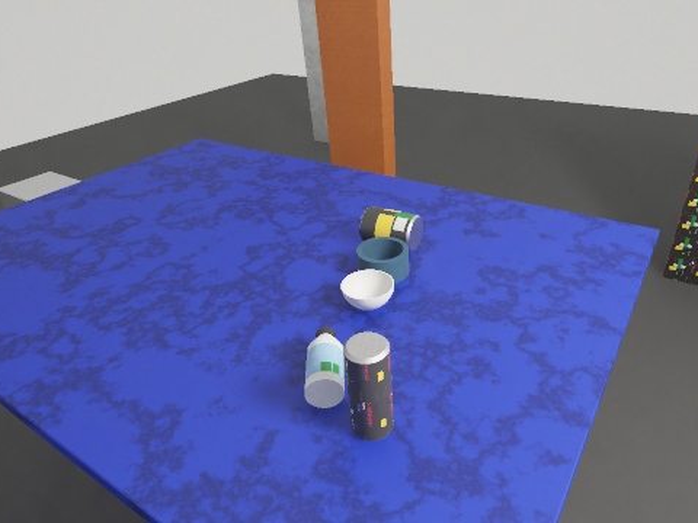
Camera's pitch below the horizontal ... 31 degrees
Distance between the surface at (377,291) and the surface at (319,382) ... 26.1 cm
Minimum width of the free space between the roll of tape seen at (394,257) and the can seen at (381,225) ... 1.1 cm
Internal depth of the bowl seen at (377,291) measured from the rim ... 3.9 cm
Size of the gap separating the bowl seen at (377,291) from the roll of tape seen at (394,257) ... 1.4 cm
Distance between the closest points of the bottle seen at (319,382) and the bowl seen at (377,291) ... 7.2 cm
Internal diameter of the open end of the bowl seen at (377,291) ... 8.4 cm
